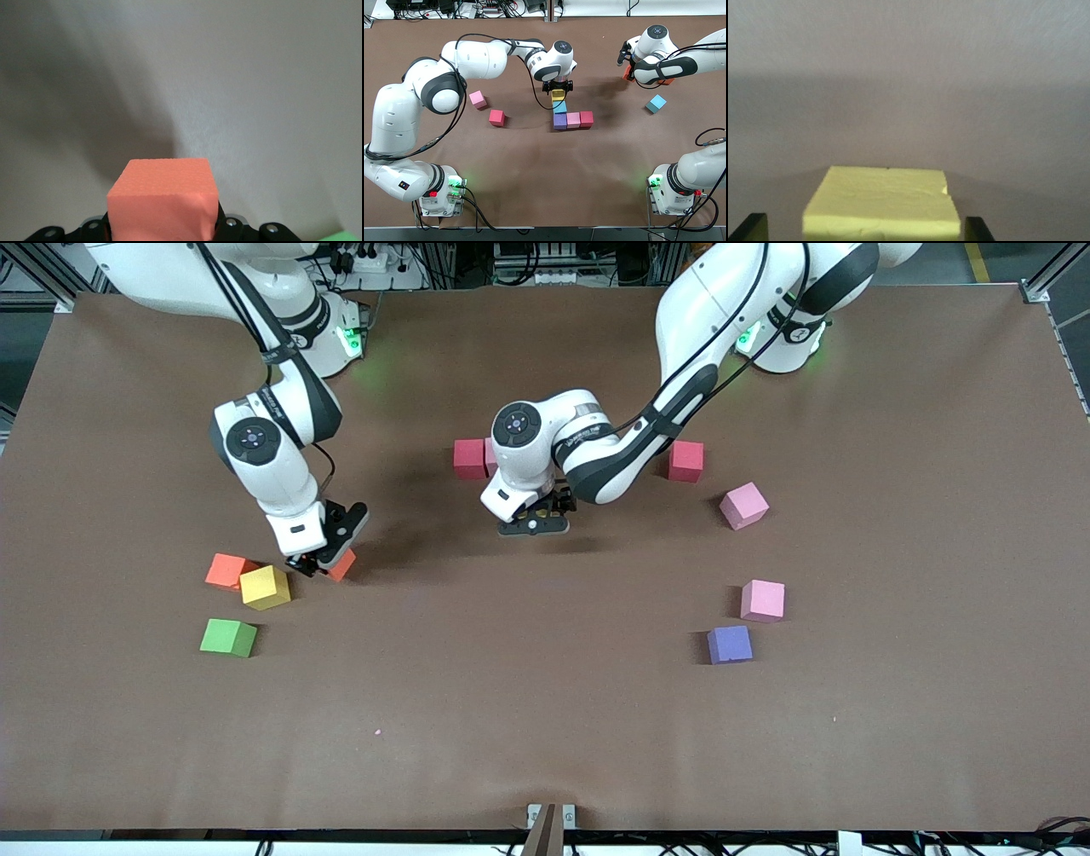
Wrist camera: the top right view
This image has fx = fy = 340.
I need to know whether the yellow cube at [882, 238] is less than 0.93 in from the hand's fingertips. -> no
